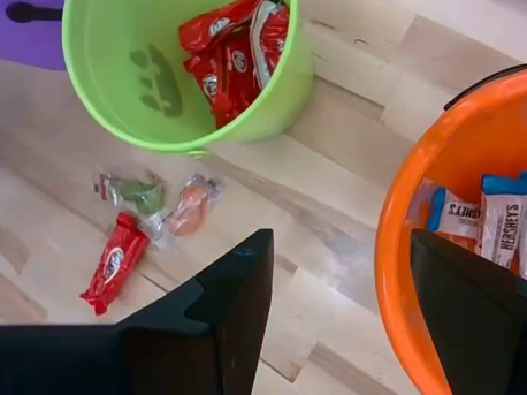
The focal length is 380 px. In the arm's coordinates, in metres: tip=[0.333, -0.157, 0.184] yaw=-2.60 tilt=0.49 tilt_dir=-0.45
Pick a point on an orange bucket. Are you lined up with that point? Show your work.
Orange bucket: at (502, 84)
Where the gripper would land: (375, 235)
Gap right in the picture ≈ 0.051 m
Gap up in the picture ≈ 0.062 m
Picture right, in the arm's axes = (cos(yaw), sin(yaw)) = (cos(-2.60), sin(-2.60)) = (-0.857, -0.516)
Picture up, in the arm's axes = (-sin(yaw), cos(yaw)) = (0.516, -0.857)
Move = gap right × picture right + gap up × picture up = 0.051 × (-0.857, -0.516) + 0.062 × (0.516, -0.857) = (-0.012, -0.079) m
Goal = tip + move = (0.333, -0.157) + (-0.012, -0.079) = (0.321, -0.236) m
Length of the move = √((-0.012)² + (-0.079)²) = 0.080 m
Lined up (within 0.02 m)? 0.080 ≥ 0.02, so no
